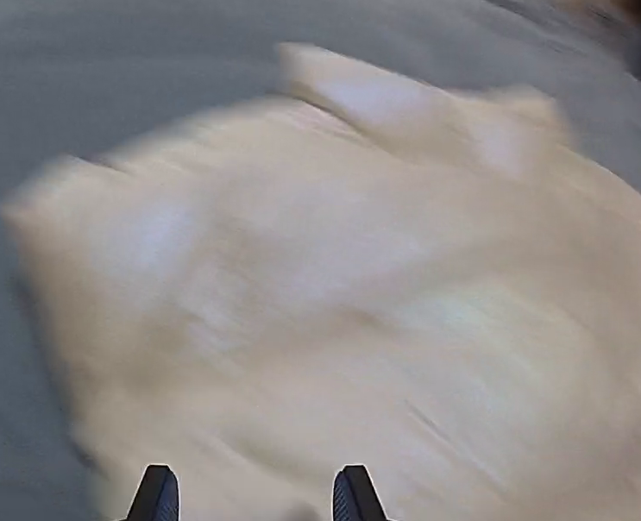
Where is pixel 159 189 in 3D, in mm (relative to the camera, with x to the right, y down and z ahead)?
(-77, -36, 249)

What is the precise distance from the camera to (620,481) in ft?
0.722

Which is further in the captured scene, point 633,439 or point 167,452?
point 633,439

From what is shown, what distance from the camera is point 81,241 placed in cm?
21.9

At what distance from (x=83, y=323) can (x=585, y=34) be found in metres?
1.007

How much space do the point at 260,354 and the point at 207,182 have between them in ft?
0.322

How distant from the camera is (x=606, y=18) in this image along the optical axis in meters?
1.146

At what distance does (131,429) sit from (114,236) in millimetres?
92

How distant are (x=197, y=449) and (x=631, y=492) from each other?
216 millimetres

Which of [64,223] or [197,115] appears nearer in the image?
[64,223]

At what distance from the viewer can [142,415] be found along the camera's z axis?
177 millimetres

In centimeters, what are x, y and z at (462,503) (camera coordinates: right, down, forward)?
(5.8, 9.2, 18.6)

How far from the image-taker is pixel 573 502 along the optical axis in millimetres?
203

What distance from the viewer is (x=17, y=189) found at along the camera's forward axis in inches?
10.36

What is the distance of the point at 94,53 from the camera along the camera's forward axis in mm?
369

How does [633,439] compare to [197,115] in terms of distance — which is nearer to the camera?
[633,439]

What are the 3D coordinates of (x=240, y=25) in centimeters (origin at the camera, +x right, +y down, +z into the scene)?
(-6.6, -21.6, 44.6)

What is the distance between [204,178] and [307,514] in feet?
0.552

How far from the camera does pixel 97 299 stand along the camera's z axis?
20.3cm

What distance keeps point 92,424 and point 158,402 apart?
2.7 centimetres

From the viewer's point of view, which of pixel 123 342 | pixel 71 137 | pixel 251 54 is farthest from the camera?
pixel 251 54

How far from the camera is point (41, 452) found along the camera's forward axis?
173mm

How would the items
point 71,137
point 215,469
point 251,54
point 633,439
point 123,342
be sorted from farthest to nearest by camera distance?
point 251,54, point 71,137, point 633,439, point 123,342, point 215,469
